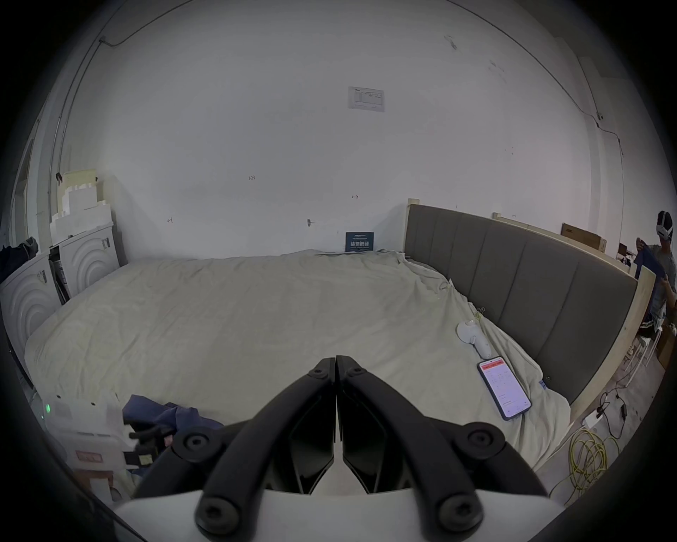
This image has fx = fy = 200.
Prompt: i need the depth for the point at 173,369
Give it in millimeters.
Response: Estimated at 326 mm.

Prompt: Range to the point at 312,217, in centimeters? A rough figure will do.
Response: Close to 116 cm.

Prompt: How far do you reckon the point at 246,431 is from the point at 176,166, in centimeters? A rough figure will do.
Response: About 153 cm.

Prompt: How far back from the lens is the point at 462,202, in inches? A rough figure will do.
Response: Roughly 47 in from the viewpoint.

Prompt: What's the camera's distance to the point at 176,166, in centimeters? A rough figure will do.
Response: Roughly 90 cm from the viewpoint.

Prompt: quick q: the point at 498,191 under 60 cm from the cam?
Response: no

